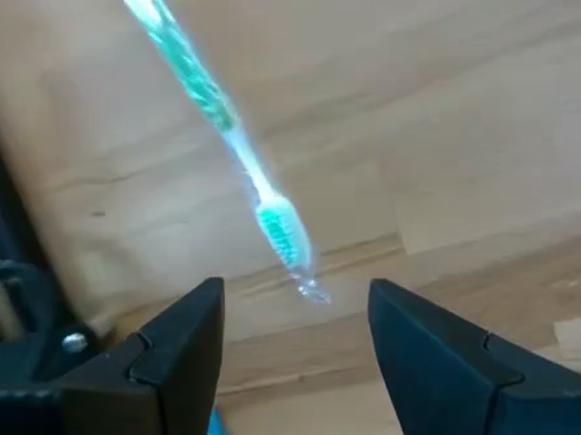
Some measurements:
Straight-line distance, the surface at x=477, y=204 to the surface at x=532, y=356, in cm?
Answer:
11.9 cm
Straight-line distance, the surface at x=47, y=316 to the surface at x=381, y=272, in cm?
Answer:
16.3 cm
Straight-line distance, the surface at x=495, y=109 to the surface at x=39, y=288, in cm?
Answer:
22.1 cm
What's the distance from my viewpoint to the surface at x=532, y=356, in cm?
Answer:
6.8 cm
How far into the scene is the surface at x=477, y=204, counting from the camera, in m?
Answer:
0.177 m
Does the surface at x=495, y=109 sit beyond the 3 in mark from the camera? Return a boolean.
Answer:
True
